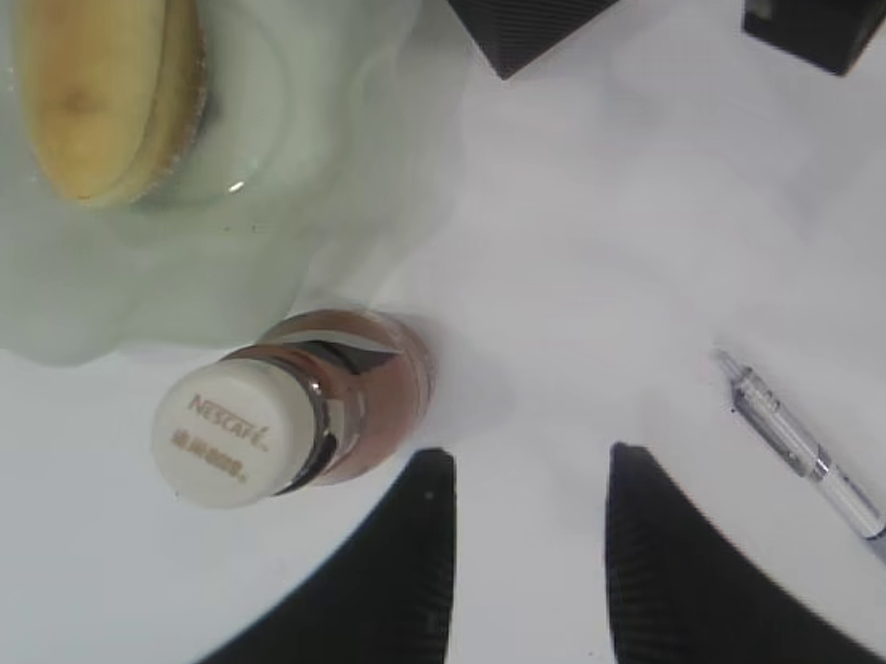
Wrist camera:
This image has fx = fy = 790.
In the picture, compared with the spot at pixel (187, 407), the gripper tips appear lower.
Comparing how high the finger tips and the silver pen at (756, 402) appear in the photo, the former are lower.
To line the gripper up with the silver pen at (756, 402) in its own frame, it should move 0.096 m to the right and 0.085 m down.
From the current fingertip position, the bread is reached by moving 0.142 m to the left, 0.058 m up and 0.185 m forward.
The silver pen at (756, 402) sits 0.227 m from the gripper's fingertips.
